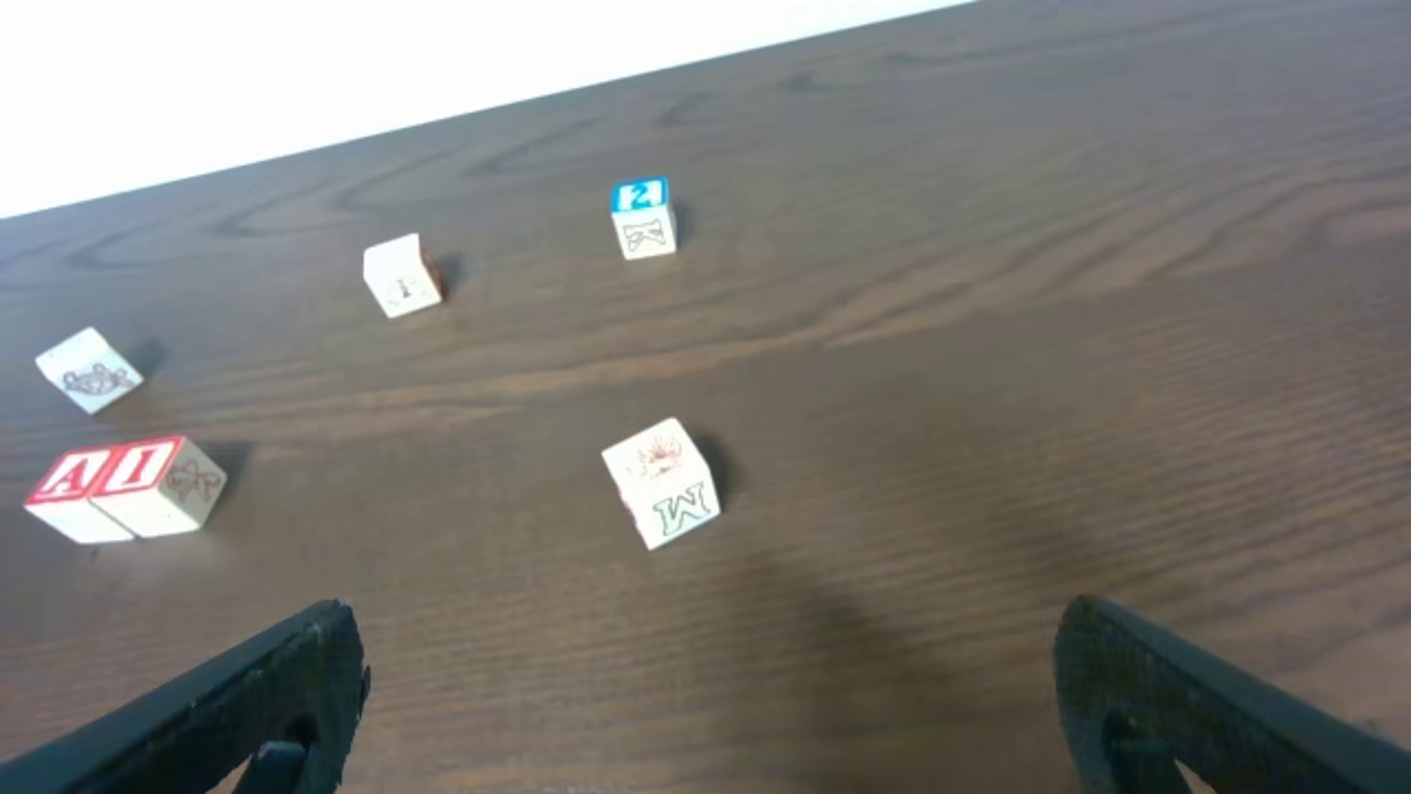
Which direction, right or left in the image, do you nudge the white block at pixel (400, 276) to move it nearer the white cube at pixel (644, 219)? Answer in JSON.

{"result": "right"}

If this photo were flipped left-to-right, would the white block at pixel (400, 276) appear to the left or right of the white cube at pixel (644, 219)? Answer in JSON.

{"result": "right"}

